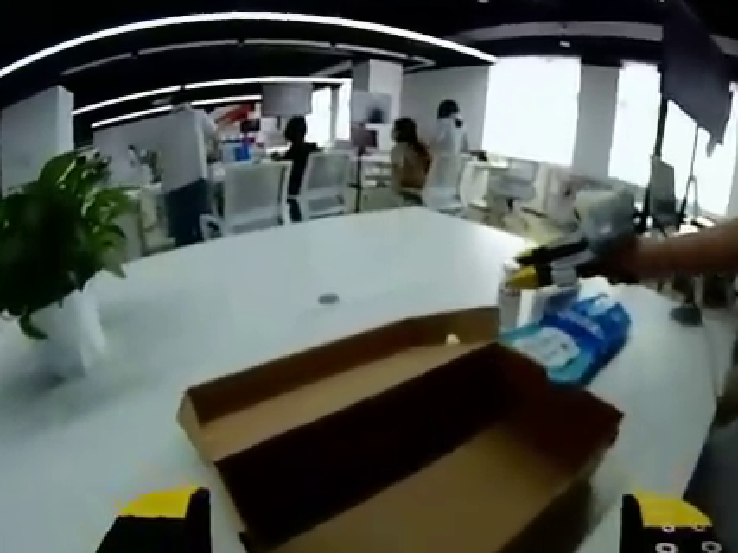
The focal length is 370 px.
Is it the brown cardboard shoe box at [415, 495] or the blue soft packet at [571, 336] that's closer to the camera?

The brown cardboard shoe box

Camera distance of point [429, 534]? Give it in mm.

237 millimeters

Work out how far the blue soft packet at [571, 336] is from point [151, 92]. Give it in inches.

280.3 inches

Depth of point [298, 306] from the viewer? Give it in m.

0.631 meters

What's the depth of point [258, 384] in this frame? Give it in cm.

38.0 centimeters

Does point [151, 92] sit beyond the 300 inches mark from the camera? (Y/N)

N

